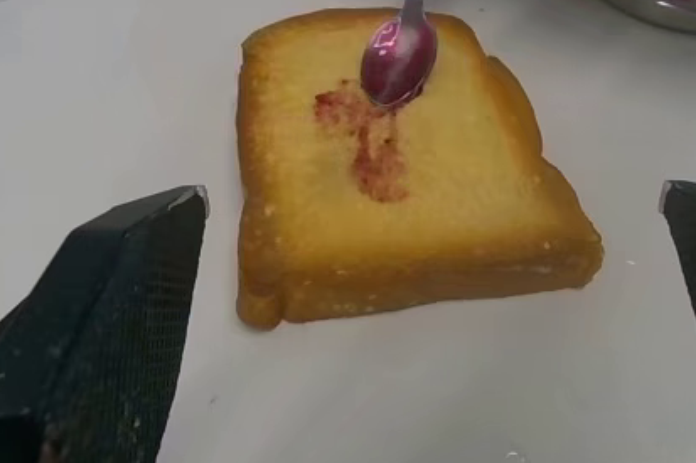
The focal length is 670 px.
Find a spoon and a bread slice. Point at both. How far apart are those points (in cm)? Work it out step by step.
Spoon: at (400, 54), depth ≈ 25.4 cm
Bread slice: at (428, 201), depth ≈ 21.8 cm
Difference in the image plane ≈ 5.3 cm
Depth difference = 25.4 − 21.8 = 3.6 cm
Total distance = √(difference in the image plane² + depth difference²) = √(5.3² + 3.6²) = 6.4 cm
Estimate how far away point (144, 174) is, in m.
0.23
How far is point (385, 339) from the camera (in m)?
0.20
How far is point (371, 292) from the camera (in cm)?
20.0
